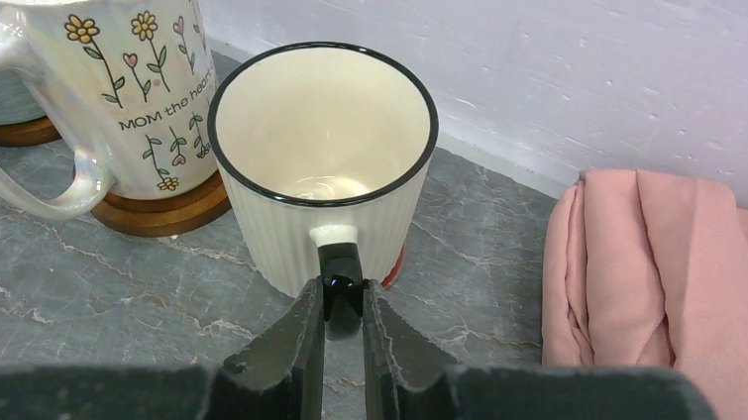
Q: left or right to line up w/ the brown coaster @ (x=151, y=218)? Format: JSON
A: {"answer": "left"}
Q: Tell me how far into the scene the brown coaster @ (x=151, y=218) sits, measured from the camera. Measure in inches. A rough figure will do. Format: JSON
A: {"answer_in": 10}
